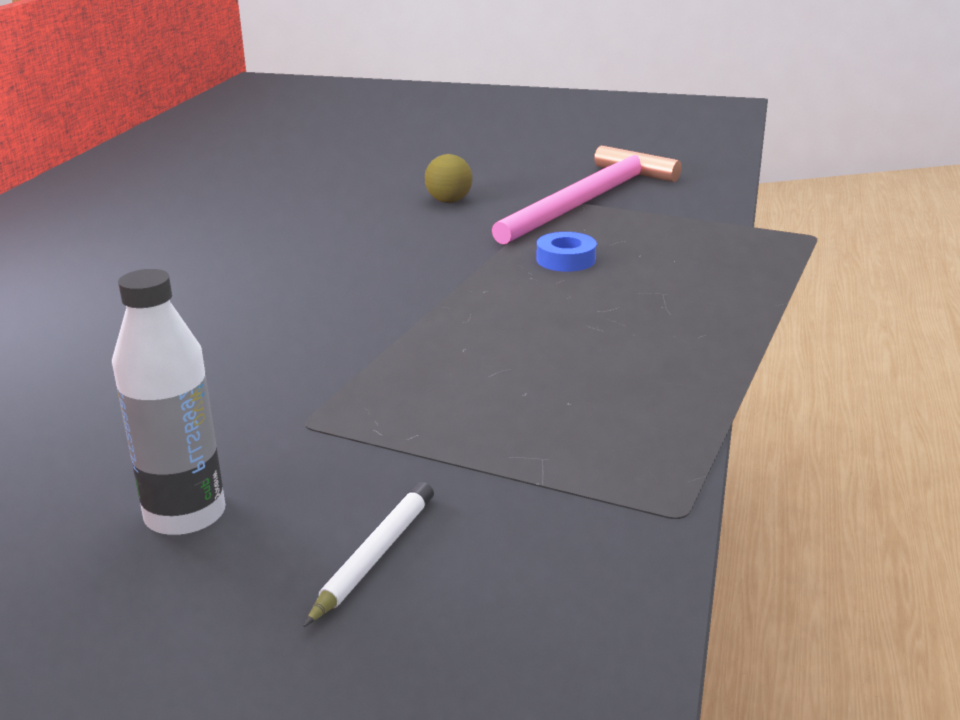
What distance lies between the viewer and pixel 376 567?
0.67 m

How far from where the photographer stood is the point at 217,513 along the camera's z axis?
716 millimetres

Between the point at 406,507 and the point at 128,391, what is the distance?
19.2cm

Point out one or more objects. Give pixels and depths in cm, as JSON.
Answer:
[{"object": "hammer", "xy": [587, 189], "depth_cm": 123.9}]

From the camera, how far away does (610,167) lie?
4.237ft

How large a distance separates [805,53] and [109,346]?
2.98 m

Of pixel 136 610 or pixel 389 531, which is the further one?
pixel 389 531

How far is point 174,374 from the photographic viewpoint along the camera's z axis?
0.65 meters

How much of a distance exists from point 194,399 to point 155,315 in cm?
6.0

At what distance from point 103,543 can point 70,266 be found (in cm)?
50.2

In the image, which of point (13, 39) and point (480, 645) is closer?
point (480, 645)

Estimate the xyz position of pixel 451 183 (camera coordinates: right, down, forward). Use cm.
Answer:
(-3.3, -20.4, 123.1)

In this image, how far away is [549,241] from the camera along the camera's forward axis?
1098mm

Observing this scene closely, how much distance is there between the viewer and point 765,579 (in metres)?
1.79

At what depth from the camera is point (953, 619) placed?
5.558 ft

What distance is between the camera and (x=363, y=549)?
664 mm

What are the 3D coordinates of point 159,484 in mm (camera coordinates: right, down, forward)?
(-206, 80, 684)

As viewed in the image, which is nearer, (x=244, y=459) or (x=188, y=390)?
(x=188, y=390)
